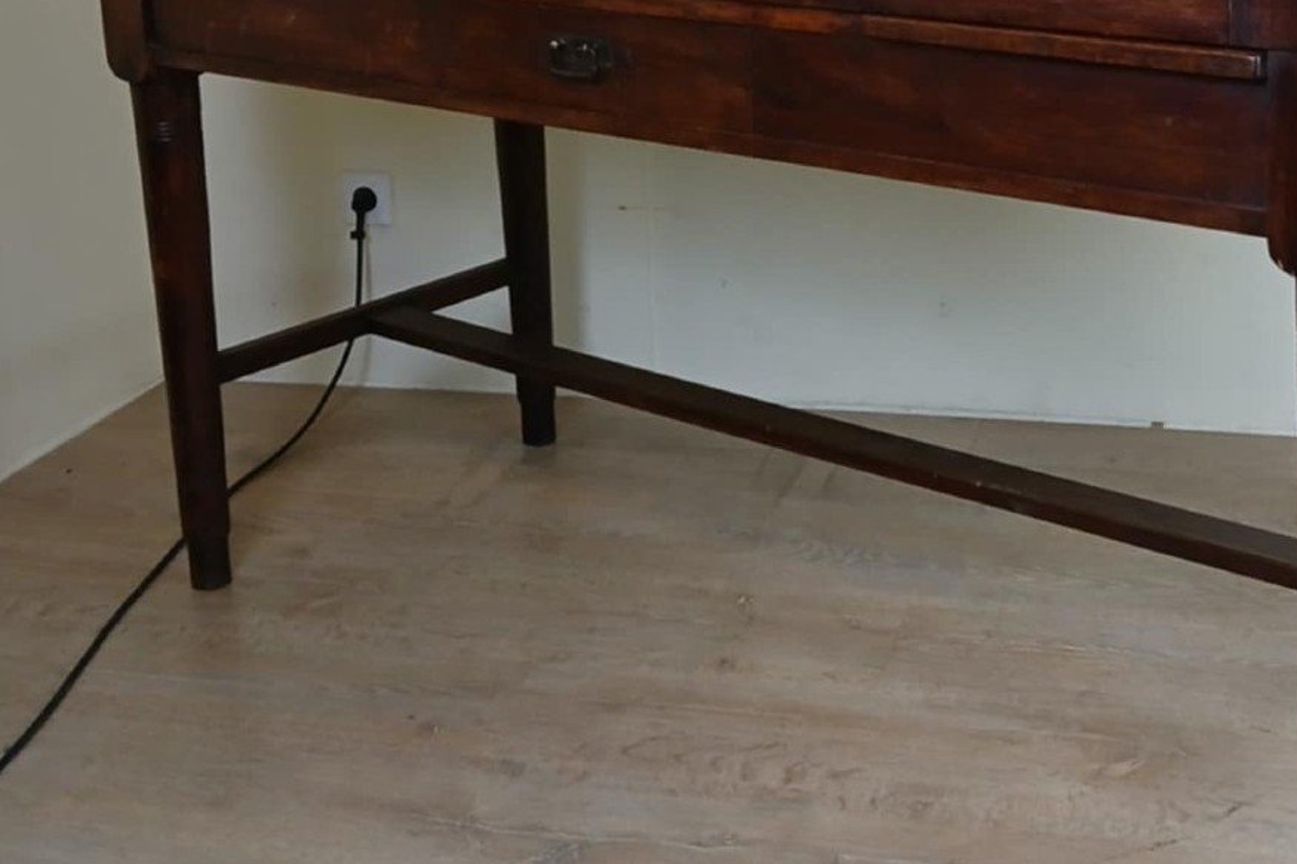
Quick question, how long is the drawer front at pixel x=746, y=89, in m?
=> 1.07 metres
